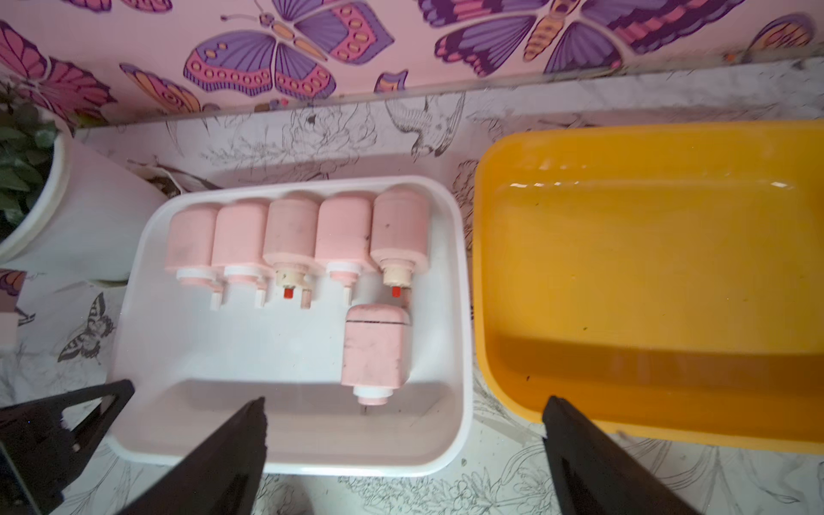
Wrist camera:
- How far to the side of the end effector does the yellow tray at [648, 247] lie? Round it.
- Right: 10 inches.
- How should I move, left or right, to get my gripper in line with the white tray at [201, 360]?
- Left.
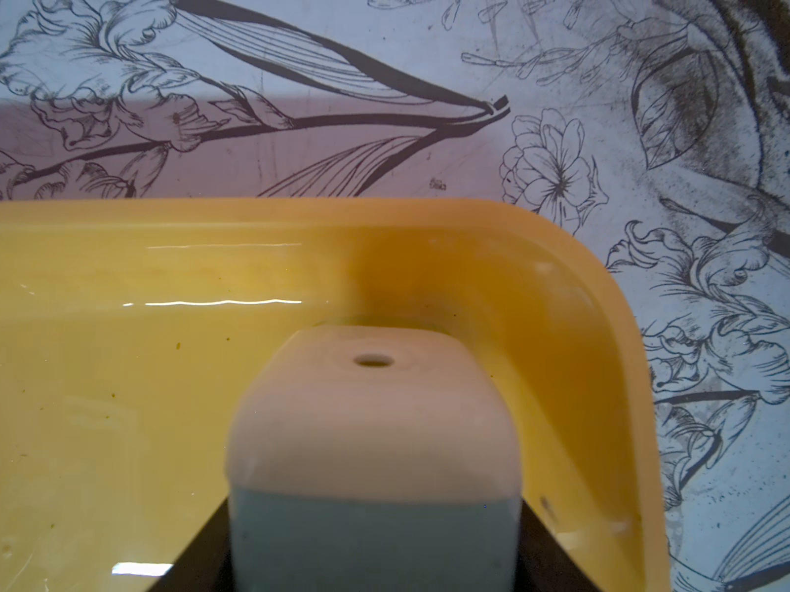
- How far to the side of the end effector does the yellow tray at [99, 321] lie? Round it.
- Left: 5 inches.
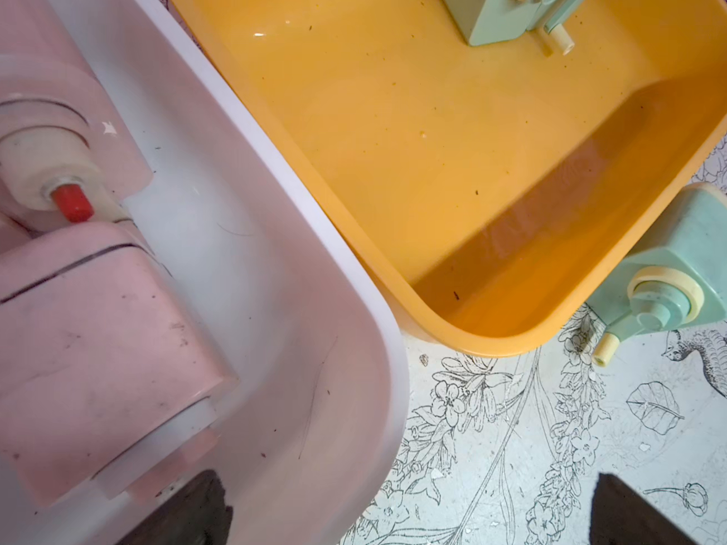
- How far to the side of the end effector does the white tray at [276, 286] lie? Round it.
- Left: 3 inches.
